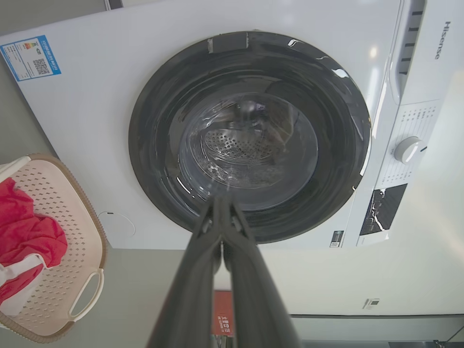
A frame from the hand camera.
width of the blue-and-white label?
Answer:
6.8 cm.
